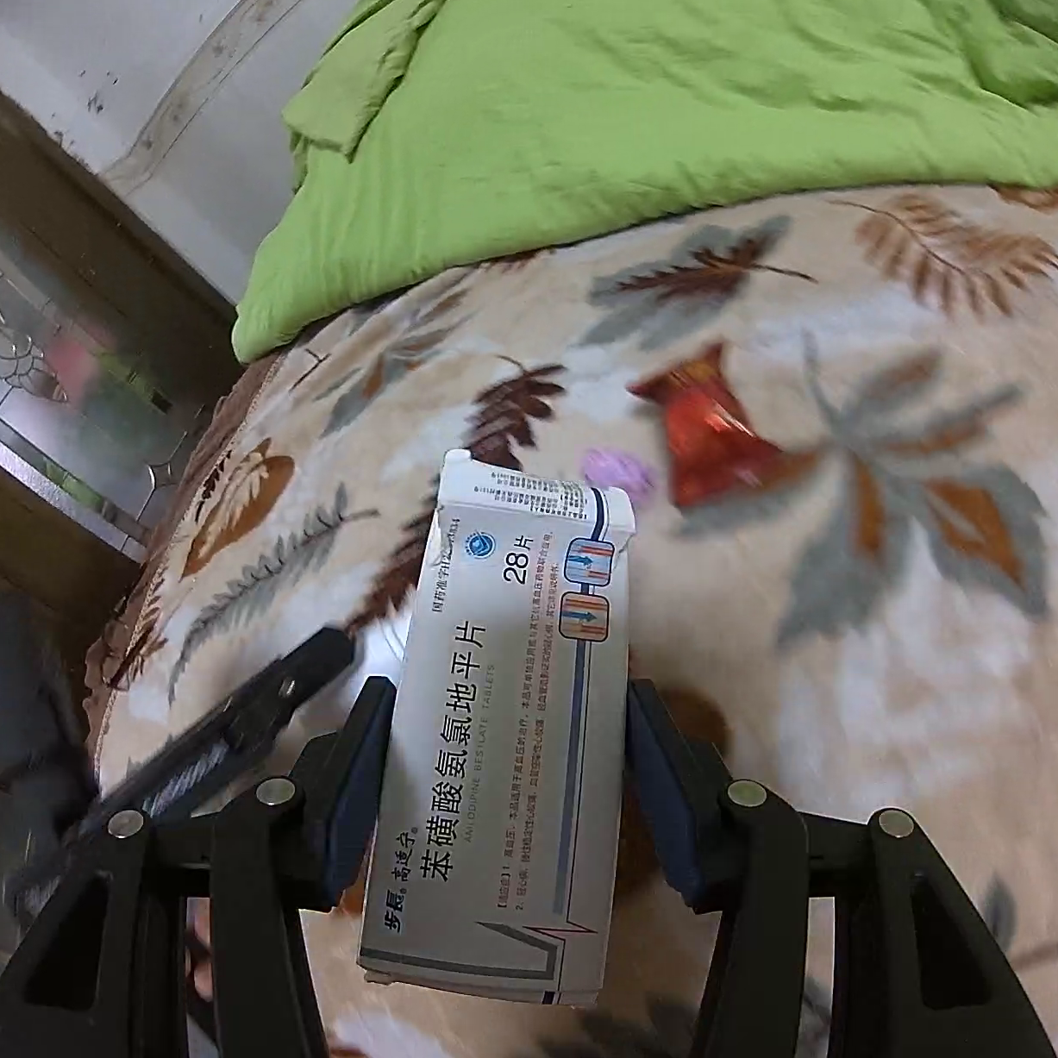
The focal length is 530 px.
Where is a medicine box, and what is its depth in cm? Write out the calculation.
Position in the image: (516, 733)
Edge pixels: (393, 712), (624, 744)
Size in the image = √((624 - 393)² + (744 - 712)²) = 233 px
Real size ≈ 5.0 cm
Distance from the camera = focal length · real size / size in the image = 530 · 5.0 / 233 = 11.4 cm
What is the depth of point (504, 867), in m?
0.092
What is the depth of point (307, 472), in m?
0.401
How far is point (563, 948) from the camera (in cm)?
8.3
